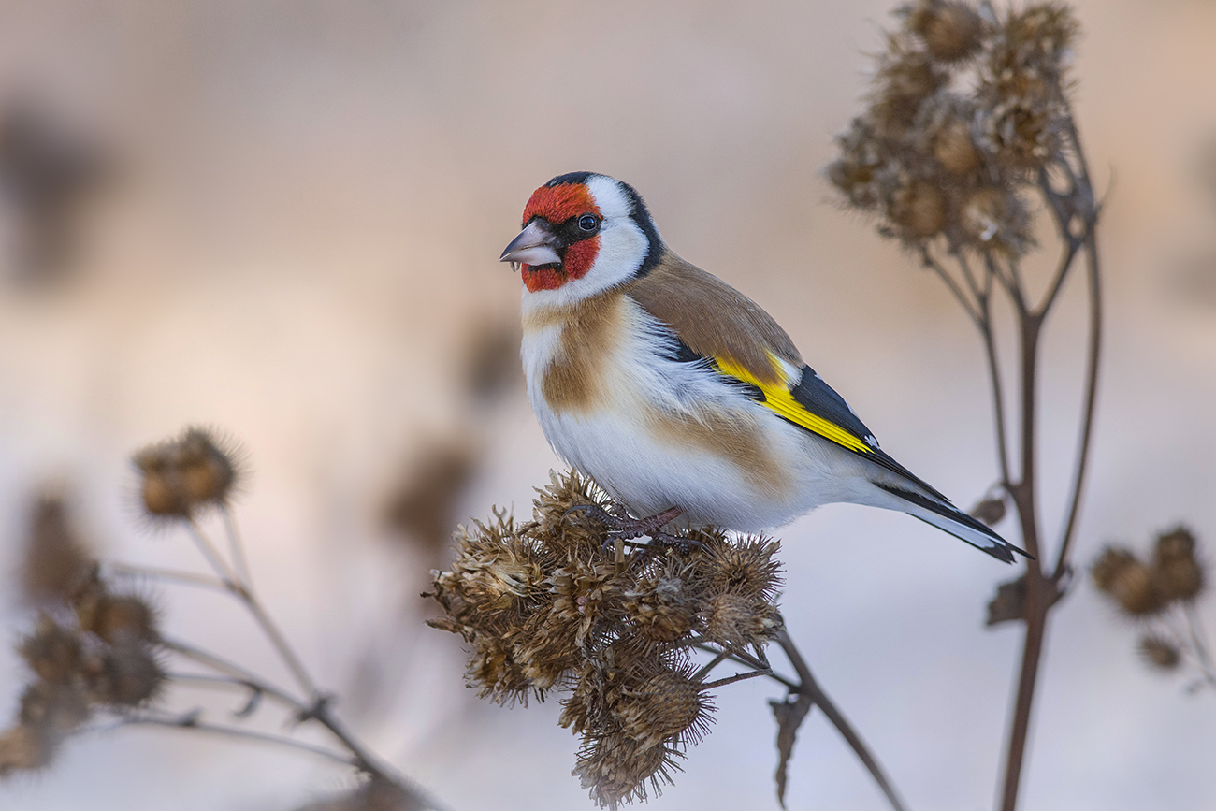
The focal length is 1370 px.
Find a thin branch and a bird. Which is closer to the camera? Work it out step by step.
Thin branch: pixel (1087, 398), depth ≈ 30.1 cm
Bird: pixel (686, 383), depth ≈ 26.9 cm
Comparison: 26.9 < 30.1
Closer to the camera: bird
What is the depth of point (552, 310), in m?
0.279
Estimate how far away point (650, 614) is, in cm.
22.9
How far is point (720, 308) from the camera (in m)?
0.279
